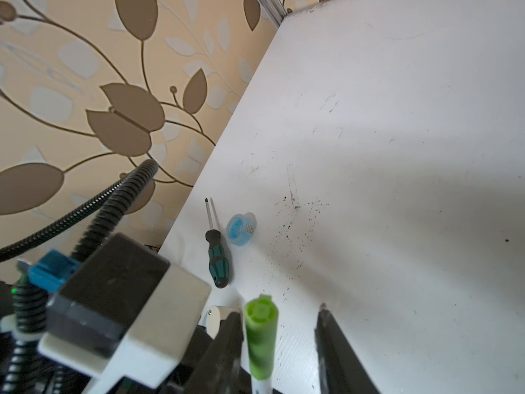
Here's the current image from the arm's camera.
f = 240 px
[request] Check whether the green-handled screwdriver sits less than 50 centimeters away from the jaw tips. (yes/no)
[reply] Yes
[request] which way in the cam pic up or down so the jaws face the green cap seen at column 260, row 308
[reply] Up
